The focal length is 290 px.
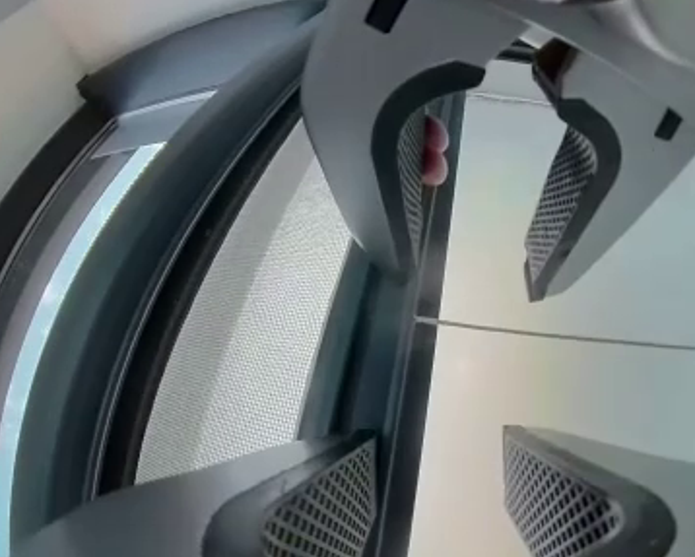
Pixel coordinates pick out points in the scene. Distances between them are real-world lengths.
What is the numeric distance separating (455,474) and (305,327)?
13.6cm

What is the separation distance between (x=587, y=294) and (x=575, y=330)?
0.111ft

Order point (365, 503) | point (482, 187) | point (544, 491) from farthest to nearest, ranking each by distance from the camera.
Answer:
point (482, 187) > point (365, 503) > point (544, 491)

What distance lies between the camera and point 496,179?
0.241 m

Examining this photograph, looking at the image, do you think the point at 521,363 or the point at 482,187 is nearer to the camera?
the point at 521,363

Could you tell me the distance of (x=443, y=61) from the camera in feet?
0.186

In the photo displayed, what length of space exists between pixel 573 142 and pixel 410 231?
67mm

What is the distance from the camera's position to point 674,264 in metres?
0.151

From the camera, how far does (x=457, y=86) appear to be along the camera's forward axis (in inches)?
2.40

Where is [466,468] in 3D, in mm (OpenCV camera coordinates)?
(62, 110, 138)

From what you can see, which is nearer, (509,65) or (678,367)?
(678,367)

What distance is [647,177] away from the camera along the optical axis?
5.7 cm

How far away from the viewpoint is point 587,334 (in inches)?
6.03

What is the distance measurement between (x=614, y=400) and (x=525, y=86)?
1.229ft

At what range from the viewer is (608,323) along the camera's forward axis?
0.497ft

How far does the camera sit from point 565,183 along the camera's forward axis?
82 millimetres

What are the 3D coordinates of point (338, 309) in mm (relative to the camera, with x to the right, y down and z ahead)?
(-4, 13, 129)
